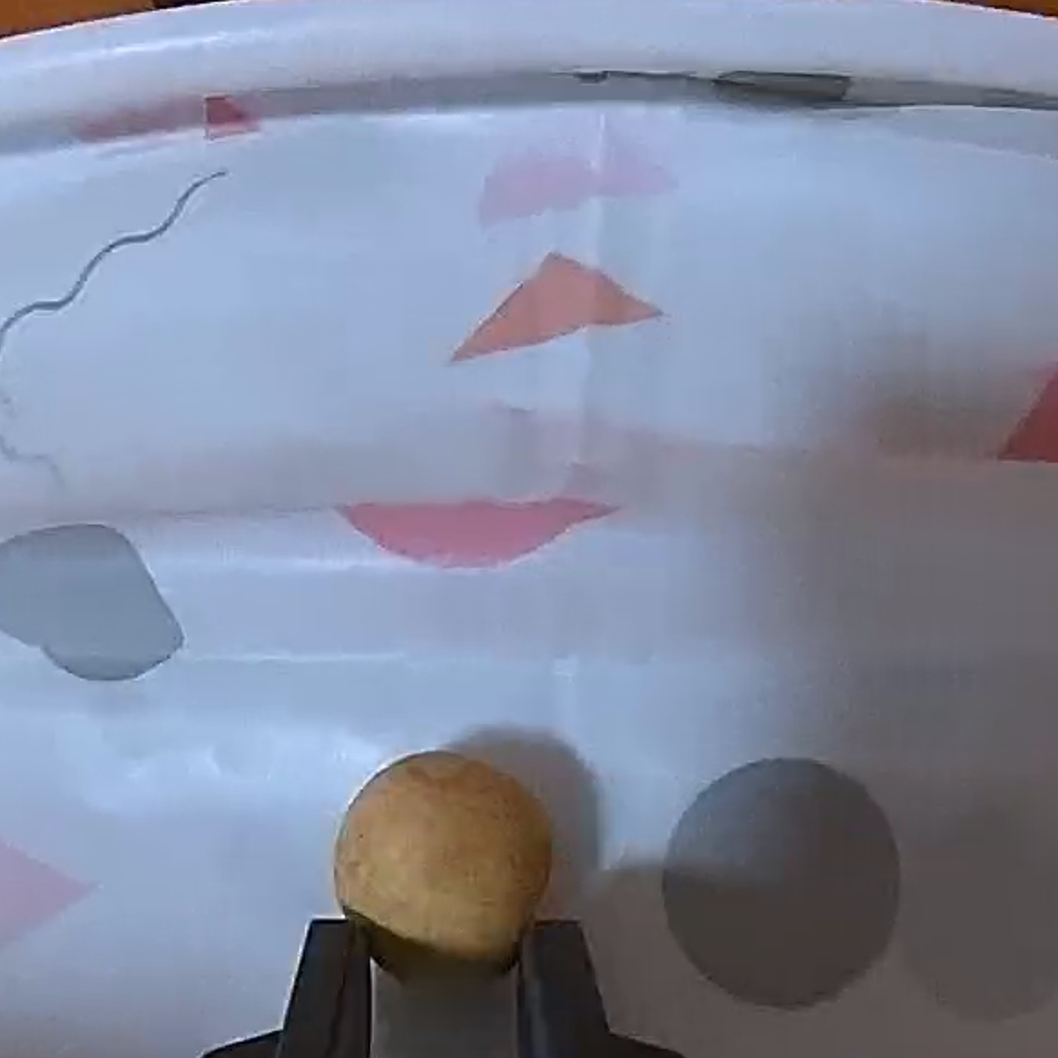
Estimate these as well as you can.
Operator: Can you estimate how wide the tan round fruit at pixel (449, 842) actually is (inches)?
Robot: 1 in.
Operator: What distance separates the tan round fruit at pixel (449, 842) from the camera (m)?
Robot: 0.12 m.
